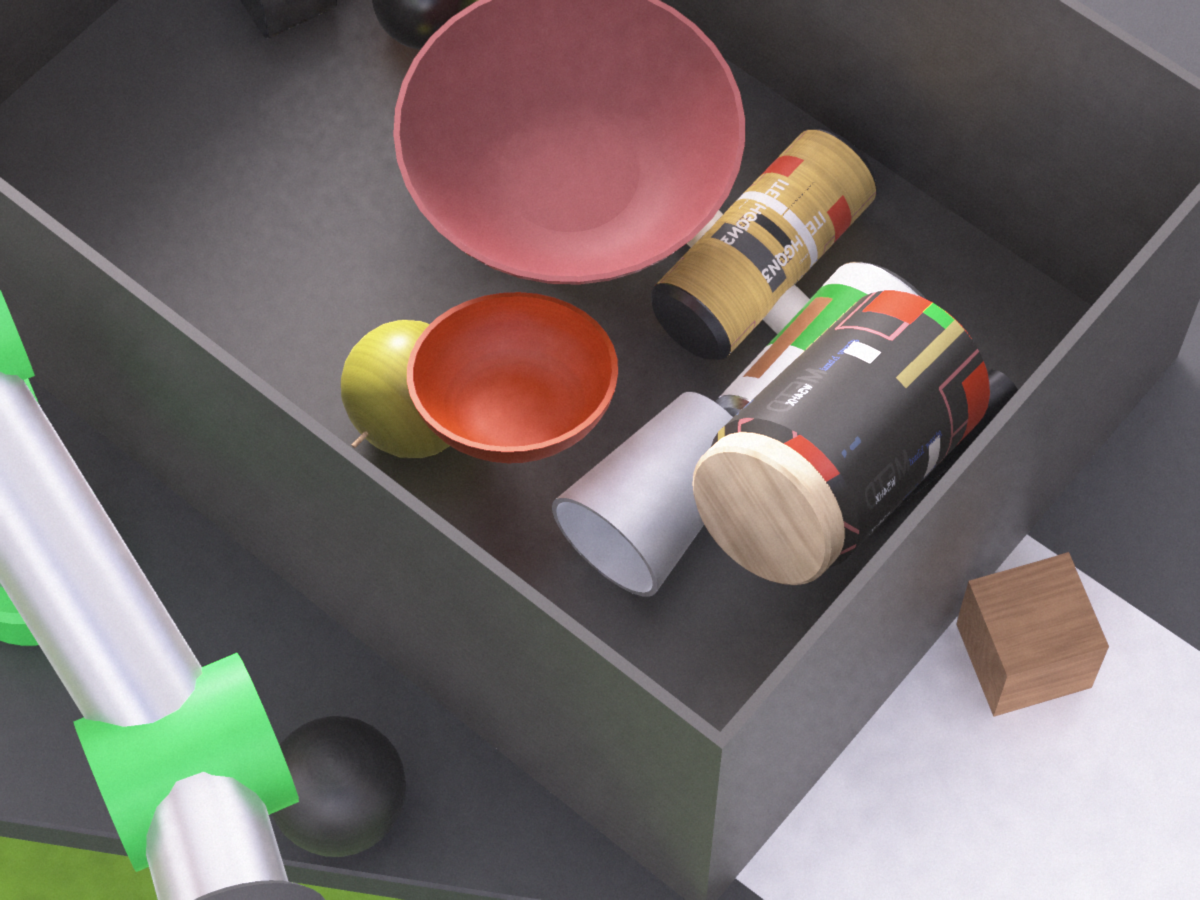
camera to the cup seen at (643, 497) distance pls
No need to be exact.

About 132 centimeters

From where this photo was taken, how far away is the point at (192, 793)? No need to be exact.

About 97 centimeters

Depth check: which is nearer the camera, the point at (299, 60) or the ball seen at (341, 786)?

The ball seen at (341, 786)

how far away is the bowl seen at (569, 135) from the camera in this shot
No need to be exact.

About 139 centimeters

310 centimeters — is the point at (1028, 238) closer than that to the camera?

Yes

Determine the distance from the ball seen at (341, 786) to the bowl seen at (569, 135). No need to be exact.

About 36 centimeters

